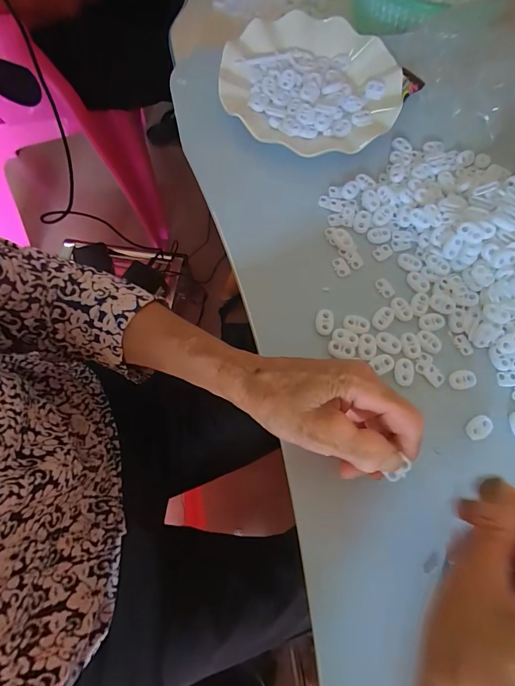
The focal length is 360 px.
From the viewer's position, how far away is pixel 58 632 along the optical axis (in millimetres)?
292

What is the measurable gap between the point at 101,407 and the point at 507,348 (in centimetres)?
40.0

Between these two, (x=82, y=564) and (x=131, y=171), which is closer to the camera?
(x=82, y=564)

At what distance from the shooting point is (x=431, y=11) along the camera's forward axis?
37.9cm

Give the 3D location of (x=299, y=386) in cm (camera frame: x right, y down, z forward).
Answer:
(2.6, 2.5, 22.2)

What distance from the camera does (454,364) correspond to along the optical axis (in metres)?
0.294

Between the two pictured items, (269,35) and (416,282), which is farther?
(269,35)

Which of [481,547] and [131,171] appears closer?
[481,547]

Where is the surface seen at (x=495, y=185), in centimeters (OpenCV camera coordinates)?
(21.3, -14.2, 30.0)

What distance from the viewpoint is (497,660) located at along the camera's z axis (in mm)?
153

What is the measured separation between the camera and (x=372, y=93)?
0.350 meters

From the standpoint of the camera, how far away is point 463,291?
11.91 inches

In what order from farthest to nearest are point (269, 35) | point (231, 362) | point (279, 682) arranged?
point (279, 682) → point (269, 35) → point (231, 362)

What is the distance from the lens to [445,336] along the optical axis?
0.982ft

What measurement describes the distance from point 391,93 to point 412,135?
0.046m

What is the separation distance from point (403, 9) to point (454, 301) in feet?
1.270

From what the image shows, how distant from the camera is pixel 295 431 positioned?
21.7cm

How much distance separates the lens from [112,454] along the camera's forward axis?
40.0 centimetres

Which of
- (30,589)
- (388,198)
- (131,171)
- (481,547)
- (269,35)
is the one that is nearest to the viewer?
(481,547)

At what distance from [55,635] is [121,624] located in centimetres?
15.2

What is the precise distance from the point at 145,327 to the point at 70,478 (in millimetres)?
131

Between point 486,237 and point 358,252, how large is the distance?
10.8 centimetres

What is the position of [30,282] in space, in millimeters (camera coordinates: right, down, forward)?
(-168, -48, 284)
